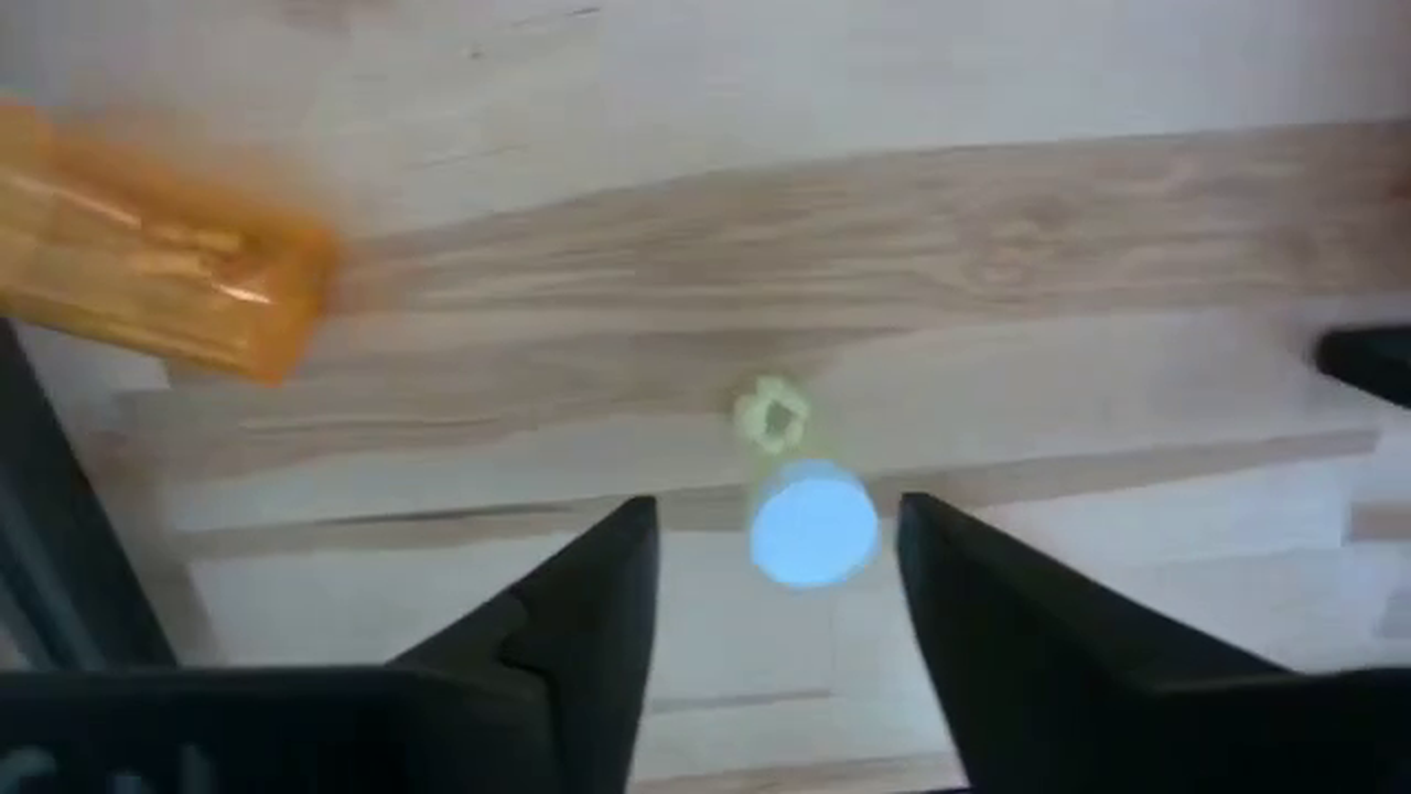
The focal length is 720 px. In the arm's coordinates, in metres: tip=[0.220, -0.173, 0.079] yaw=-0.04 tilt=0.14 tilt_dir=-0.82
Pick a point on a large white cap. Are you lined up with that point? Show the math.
Large white cap: pixel (816, 514)
Spot straight below the gripper: (718, 332)
Offset right in the picture ≈ 0.014 m
Offset up in the picture ≈ -0.017 m
Picture right, in the arm's axes = (cos(yaw), sin(yaw)) = (cos(-0.04), sin(-0.04)) = (0.999, -0.040)
Picture up, in the arm's axes = (-sin(yaw), cos(yaw)) = (0.040, 0.999)
Move = offset right * picture right + offset up * picture up = 0.014 * (0.999, -0.040) + (-0.017) * (0.040, 0.999) = (0.013, -0.018) m
Target = tip + move = (0.220, -0.173) + (0.013, -0.018) = (0.233, -0.191) m
Length of the move = sqrt(0.013^2 + (-0.018)^2) = 0.022 m
Lined up (within 0.02 m)? 0.022 >= 0.02, so no
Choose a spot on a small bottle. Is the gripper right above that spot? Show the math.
Small bottle: pixel (155, 265)
Spot straight below the gripper: (718, 332)
Offset right in the picture ≈ -0.124 m
Offset up in the picture ≈ 0.026 m
Picture right, in the arm's axes = (cos(yaw), sin(yaw)) = (cos(-0.04), sin(-0.04)) = (0.999, -0.040)
Picture up, in the arm's axes = (-sin(yaw), cos(yaw)) = (0.040, 0.999)
Move = offset right * picture right + offset up * picture up = -0.124 * (0.999, -0.040) + 0.026 * (0.040, 0.999) = (-0.123, 0.031) m
Target = tip + move = (0.220, -0.173) + (-0.123, 0.031) = (0.097, -0.142) m
Length of the move = sqrt((-0.123)^2 + 0.031^2) = 0.127 m
Lined up (within 0.02 m)? 0.127 >= 0.02, so no
